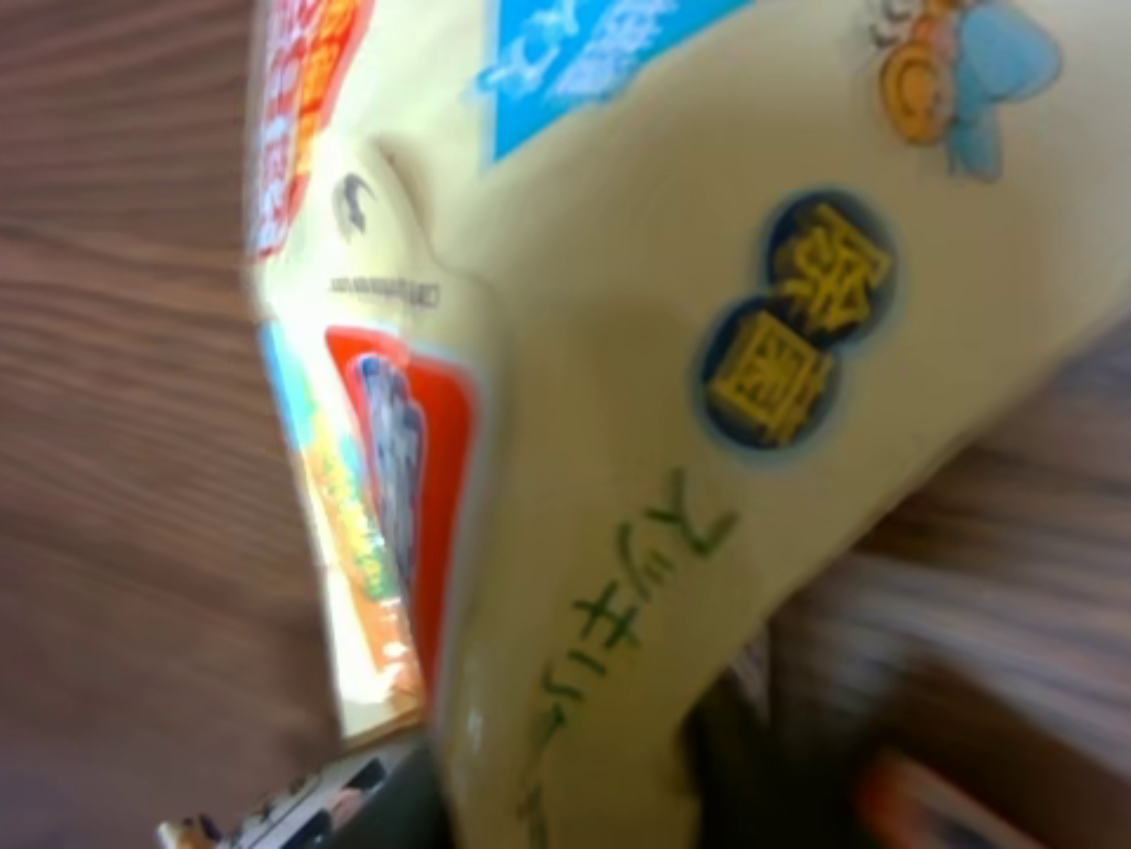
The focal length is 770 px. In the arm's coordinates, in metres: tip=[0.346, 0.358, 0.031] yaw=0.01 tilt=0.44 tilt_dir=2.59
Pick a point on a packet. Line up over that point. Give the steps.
Packet: at (896, 211)
Where the gripper would land: (597, 702)
Error right in the picture ≈ 0.030 m
Error up in the picture ≈ 0.060 m
Picture right, in the arm's axes = (cos(yaw), sin(yaw)) = (cos(0.01), sin(0.01)) = (1.000, 0.010)
Picture up, in the arm's axes = (-sin(yaw), cos(yaw)) = (-0.010, 1.000)
Move = error right × picture right + error up × picture up = 0.030 × (1.000, 0.010) + 0.060 × (-0.010, 1.000) = (0.029, 0.060) m
New position = tip + move = (0.346, 0.358) + (0.029, 0.060) = (0.375, 0.418) m
Distance to move = √(0.029² + 0.060²) = 0.067 m
Lined up before the move (within 0.02 m)? 0.067 ≥ 0.02, so no
